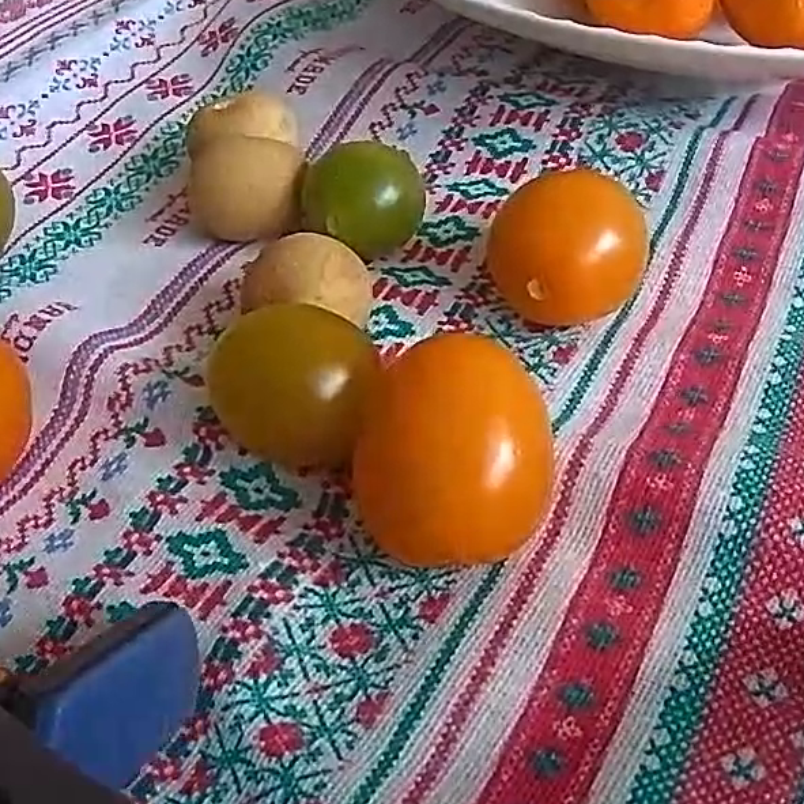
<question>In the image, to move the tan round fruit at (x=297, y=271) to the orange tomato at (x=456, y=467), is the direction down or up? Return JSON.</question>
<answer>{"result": "down"}</answer>
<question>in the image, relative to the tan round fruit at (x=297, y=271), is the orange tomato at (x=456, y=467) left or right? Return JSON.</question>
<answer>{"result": "right"}</answer>
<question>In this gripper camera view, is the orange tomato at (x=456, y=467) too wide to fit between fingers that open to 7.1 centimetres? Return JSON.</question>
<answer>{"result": false}</answer>
